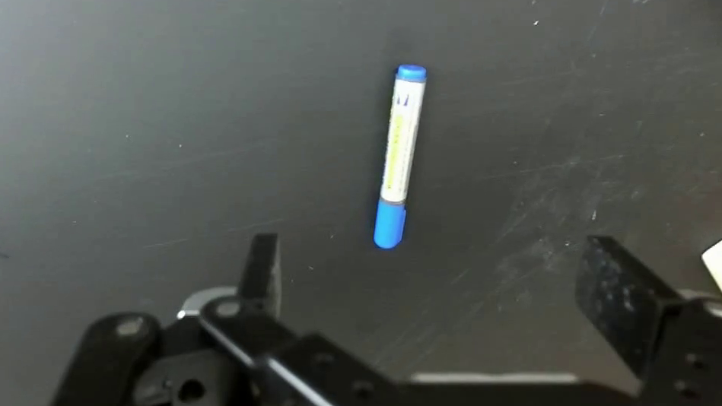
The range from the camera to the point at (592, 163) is 41.2 centimetres.
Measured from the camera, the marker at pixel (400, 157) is 37.0 centimetres away.
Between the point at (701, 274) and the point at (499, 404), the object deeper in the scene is the point at (701, 274).
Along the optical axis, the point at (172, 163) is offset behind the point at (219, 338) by 25.1 centimetres.
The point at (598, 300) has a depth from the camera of 15.4 centimetres.
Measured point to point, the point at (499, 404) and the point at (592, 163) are 35.5 centimetres apart.
